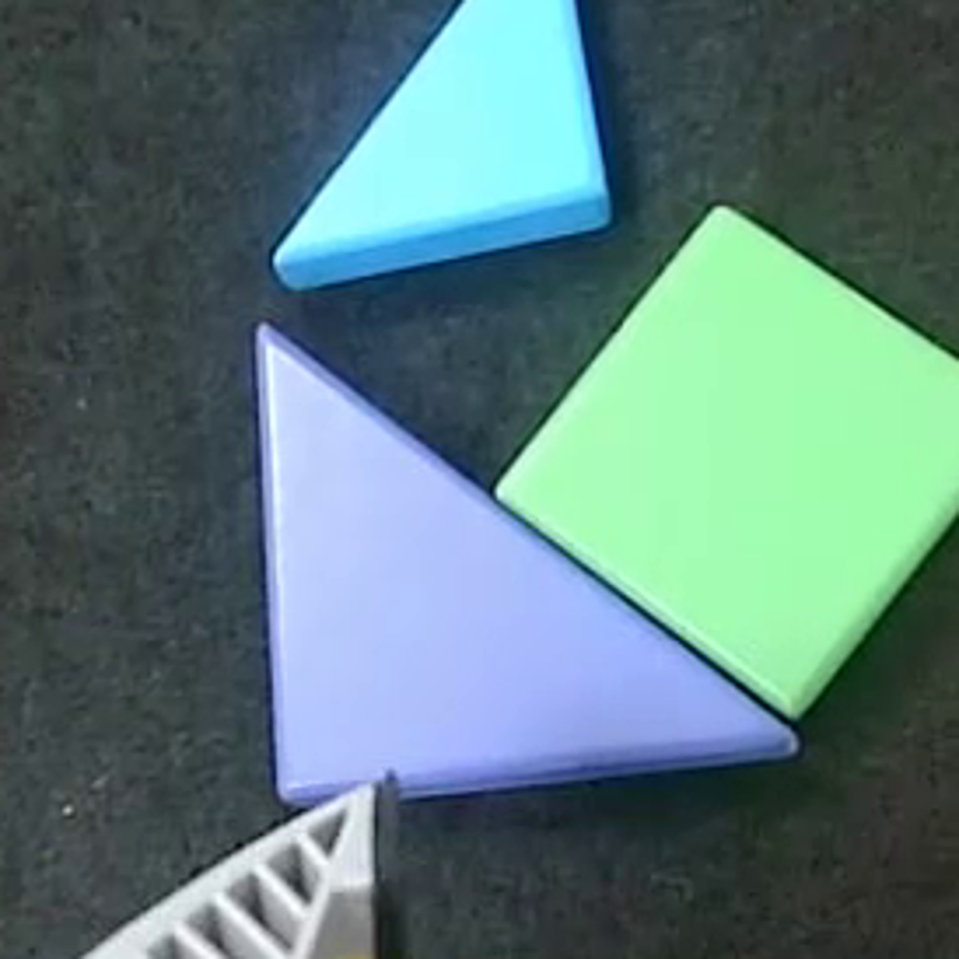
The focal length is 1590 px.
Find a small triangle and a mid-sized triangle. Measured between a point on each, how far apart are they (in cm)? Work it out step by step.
Small triangle: pixel (470, 124), depth ≈ 15.5 cm
Mid-sized triangle: pixel (442, 617), depth ≈ 14.2 cm
Gap across the image ≈ 4.8 cm
Depth gap = 15.5 - 14.2 = 1.3 cm
Distance = √(gap across the image² + depth gap²) = √(4.8² + 1.3²) = 5.0 cm
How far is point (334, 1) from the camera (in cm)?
17.1
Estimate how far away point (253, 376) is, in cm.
16.2
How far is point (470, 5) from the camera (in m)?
0.158
